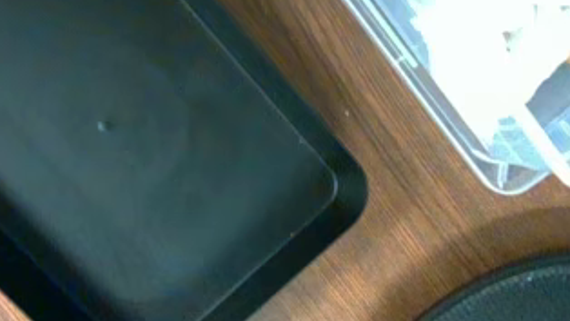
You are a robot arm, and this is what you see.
How much distance separates the camera from pixel (469, 38), in cm? Roughly is fine.
=> The depth is 33cm.
Depth estimate for pixel (258, 289), please. Answer in cm. Roughly is fine.
=> Somewhere near 36cm.
How much distance separates the camera from pixel (180, 316), in cm? Roughly is fine.
=> 36cm from the camera.
Estimate the camera's range to pixel (213, 269). Answer in cm. Roughly is fine.
=> Roughly 36cm from the viewpoint.
Report the depth value at pixel (447, 191). Answer in cm. Roughly is fine.
=> About 38cm.
Let me know the depth of pixel (0, 164). Answer in cm. Roughly is fine.
=> 35cm, roughly.
Work out how far pixel (534, 71) is from the camera's viewpoint. Answer in cm. Roughly is fine.
=> About 36cm from the camera.
